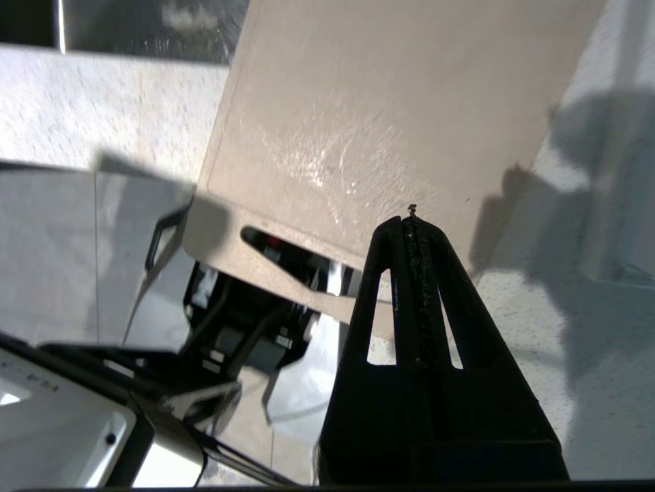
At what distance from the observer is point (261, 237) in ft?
1.311

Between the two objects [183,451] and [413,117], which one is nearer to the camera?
[413,117]

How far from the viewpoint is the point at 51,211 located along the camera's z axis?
1422 millimetres

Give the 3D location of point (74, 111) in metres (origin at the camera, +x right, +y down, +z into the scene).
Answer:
(-0.231, -0.124, 0.421)

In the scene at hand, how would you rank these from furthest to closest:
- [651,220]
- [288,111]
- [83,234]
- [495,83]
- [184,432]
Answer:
1. [83,234]
2. [184,432]
3. [288,111]
4. [495,83]
5. [651,220]

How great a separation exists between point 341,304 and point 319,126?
0.499 ft

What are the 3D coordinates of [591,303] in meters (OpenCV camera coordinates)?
(0.221, 0.048, 0.349)

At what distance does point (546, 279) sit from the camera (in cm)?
35.4

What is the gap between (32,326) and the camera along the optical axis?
57.42 inches

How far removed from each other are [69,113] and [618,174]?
464 mm

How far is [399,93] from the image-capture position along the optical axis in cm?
35.1

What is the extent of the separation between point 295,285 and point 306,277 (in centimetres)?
1.2

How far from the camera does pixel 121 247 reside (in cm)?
137.0

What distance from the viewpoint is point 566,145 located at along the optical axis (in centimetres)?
32.9

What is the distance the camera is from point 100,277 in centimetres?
139.1

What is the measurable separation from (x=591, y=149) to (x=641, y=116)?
5.2 centimetres

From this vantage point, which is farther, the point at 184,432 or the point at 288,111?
the point at 184,432

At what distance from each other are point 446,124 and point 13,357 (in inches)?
19.47

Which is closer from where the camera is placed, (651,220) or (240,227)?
(651,220)

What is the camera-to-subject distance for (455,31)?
0.331 meters

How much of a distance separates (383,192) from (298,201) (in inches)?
2.98

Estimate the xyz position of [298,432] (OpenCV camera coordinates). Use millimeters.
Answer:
(-71, 456, 1072)

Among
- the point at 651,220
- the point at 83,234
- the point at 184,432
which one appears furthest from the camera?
the point at 83,234
